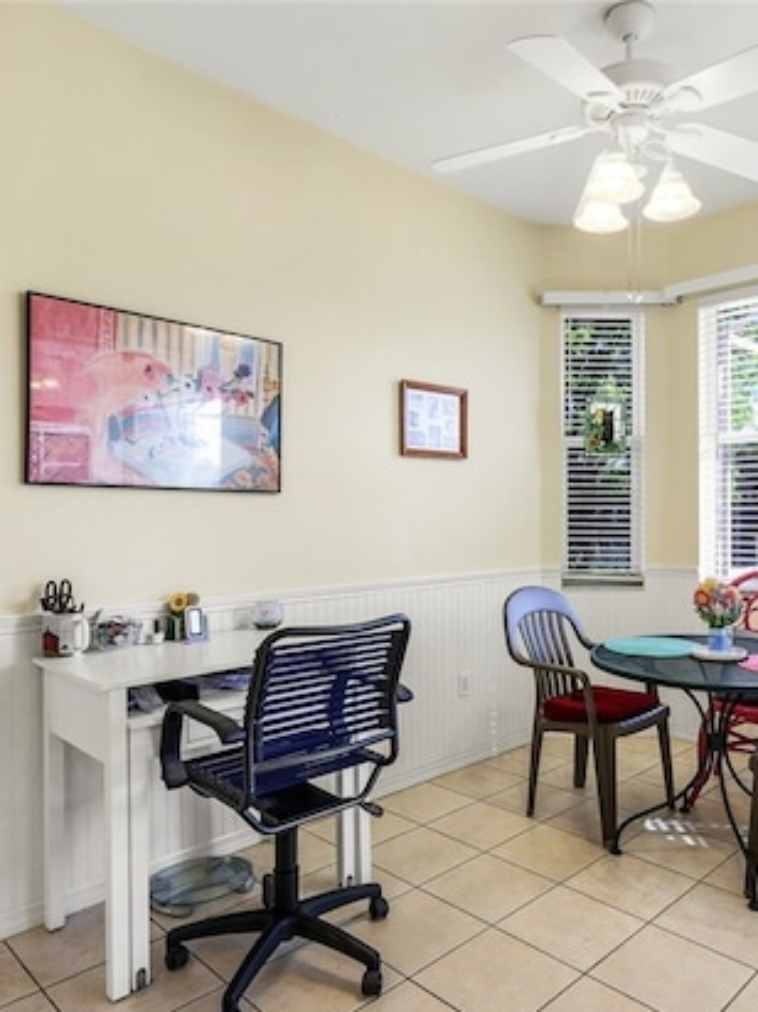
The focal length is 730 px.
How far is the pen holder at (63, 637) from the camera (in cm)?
224.0
